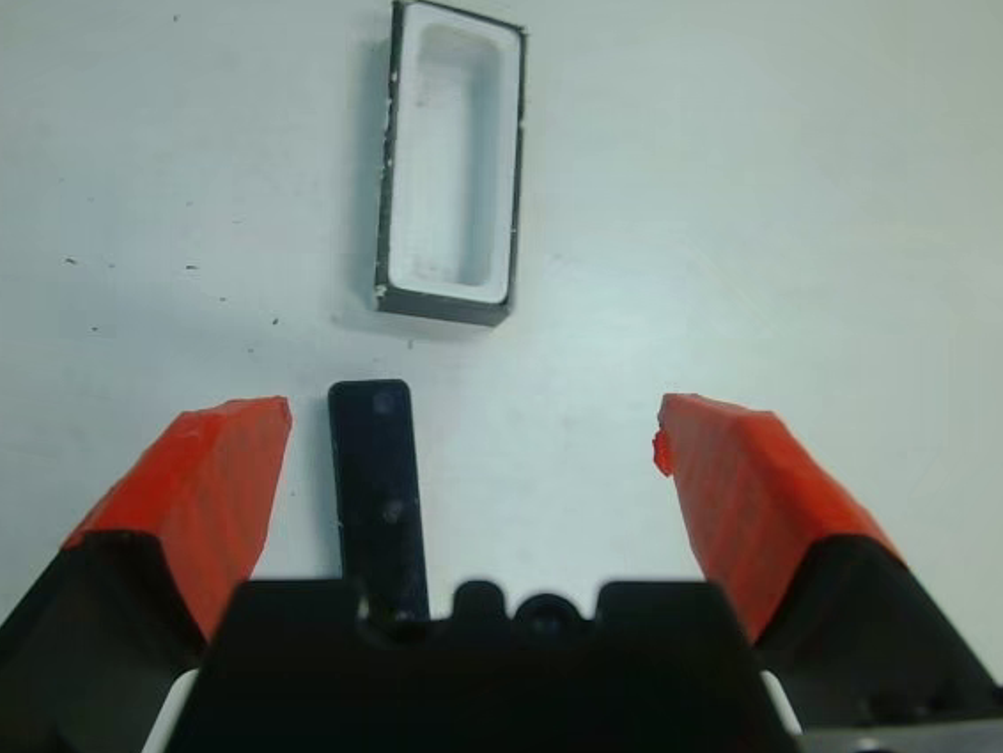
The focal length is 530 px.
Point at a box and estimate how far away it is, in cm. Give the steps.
Position in the image: (449, 162)
Endpoints: (383, 158), (521, 166)
Size in the image = sqrt((521 - 383)^2 + (166 - 158)^2) = 138 px
True size: about 4.7 cm
Distance = focal length * true size / size in the image = 530 * 4.7 / 138 = 18.1 cm
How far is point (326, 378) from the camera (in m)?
0.190
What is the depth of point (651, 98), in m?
0.221
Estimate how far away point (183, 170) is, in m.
0.179
